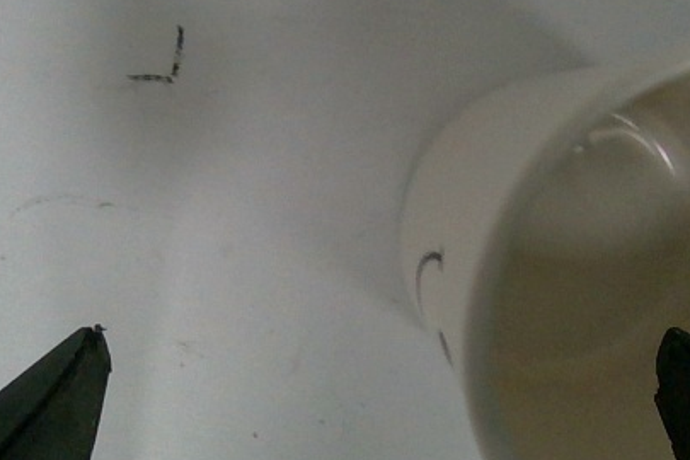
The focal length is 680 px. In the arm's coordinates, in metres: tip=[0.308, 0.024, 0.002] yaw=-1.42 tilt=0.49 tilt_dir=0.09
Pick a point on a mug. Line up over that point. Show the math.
Mug: at (566, 201)
Where the gripper would land: (325, 244)
Offset right in the picture ≈ 0.066 m
Offset up in the picture ≈ 0.013 m
Picture right, in the arm's axes = (cos(yaw), sin(yaw)) = (cos(-1.42), sin(-1.42)) = (0.150, -0.989)
Picture up, in the arm's axes = (-sin(yaw), cos(yaw)) = (0.989, 0.150)
Move = offset right · picture right + offset up · picture up = 0.066 · (0.150, -0.989) + 0.013 · (0.989, 0.150) = (0.023, -0.063) m
New position = tip + move = (0.308, 0.024) + (0.023, -0.063) = (0.331, -0.039) m
Length of the move = √(0.023² + (-0.063)²) = 0.067 m
Lined up already (within 0.02 m)? 0.067 ≥ 0.02, so no
